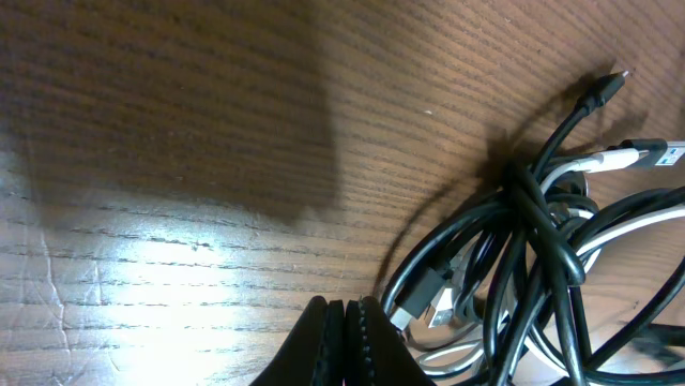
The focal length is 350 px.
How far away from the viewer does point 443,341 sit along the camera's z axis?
17.9 cm

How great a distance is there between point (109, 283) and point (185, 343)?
1.28 inches

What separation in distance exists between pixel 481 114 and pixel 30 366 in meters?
0.156

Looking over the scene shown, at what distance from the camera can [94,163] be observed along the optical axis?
3.07 inches

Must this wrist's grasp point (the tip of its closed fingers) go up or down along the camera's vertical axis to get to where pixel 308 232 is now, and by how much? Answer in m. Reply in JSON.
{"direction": "up", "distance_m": 0.021}

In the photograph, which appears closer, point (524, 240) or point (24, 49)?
point (24, 49)

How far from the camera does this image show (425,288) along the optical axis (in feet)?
0.449

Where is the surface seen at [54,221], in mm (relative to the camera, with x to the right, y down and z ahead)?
(-67, 6, 79)

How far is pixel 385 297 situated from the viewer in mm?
136

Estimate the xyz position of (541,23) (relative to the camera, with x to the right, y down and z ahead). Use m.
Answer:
(0.069, -0.060, 0.121)

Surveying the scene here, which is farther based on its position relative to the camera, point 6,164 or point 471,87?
point 471,87

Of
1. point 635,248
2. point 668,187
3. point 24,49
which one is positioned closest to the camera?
point 24,49

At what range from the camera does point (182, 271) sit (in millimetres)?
99

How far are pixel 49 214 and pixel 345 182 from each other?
0.076m

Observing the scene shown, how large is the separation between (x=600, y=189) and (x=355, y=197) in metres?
0.157

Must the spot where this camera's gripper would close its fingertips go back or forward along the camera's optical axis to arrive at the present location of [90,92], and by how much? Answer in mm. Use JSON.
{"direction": "back", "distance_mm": 23}

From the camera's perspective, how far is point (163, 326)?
0.104 meters

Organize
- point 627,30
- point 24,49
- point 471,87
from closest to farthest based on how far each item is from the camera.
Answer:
point 24,49
point 471,87
point 627,30

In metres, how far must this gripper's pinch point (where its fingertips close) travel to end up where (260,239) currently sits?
0.034

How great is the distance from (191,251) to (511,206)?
11.7 cm

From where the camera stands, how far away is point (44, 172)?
7.4 centimetres

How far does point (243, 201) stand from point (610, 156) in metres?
0.158

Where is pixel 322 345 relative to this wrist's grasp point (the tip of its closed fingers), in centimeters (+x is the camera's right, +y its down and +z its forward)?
(-0.3, -0.4, -2.6)

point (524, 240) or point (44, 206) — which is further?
point (524, 240)

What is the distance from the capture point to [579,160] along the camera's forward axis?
5.87 inches

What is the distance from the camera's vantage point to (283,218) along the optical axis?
0.350ft

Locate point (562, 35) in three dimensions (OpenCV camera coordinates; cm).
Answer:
(8.1, -5.9, 12.9)
